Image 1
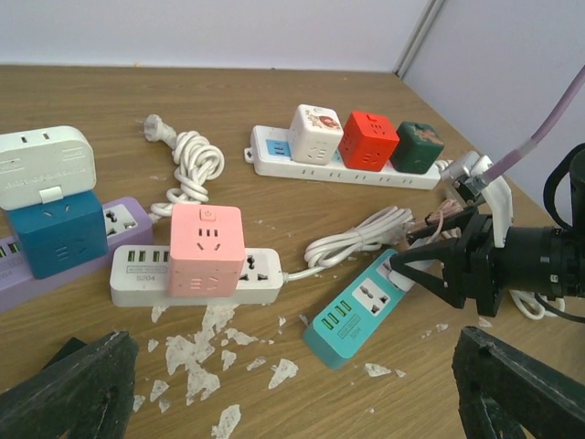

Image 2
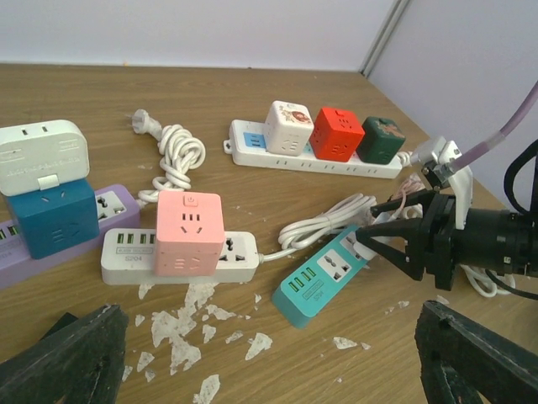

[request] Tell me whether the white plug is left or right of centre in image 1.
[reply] left
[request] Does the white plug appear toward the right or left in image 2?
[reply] left
